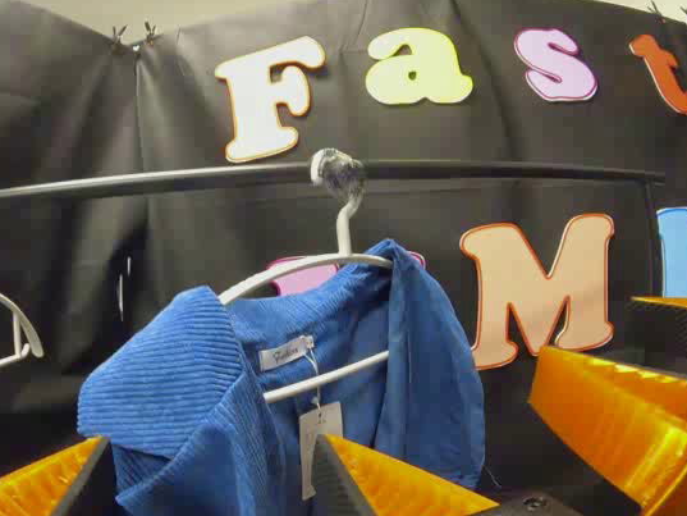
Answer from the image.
Is it the blue shirt located at (x=215, y=480) or pixel (x=366, y=382) that's closer to the camera?
The blue shirt located at (x=215, y=480).
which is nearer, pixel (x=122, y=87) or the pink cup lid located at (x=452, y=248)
I don't see any pink cup lid in this image.
